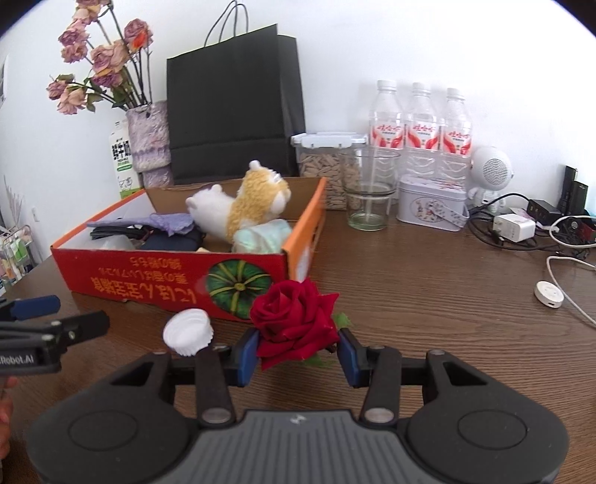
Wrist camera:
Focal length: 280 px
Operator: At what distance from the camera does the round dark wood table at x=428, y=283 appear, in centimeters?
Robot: 26.6 centimeters or so.
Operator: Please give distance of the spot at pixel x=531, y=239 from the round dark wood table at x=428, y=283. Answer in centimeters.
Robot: Straight line: 26.1 centimeters.
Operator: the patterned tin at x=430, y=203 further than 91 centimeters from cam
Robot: no
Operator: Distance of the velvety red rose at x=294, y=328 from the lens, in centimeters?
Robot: About 13.2 centimeters.
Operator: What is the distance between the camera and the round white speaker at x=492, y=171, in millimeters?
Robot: Its depth is about 365 millimeters.
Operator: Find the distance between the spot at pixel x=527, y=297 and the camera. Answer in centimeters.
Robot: Looks like 22.7 centimeters.
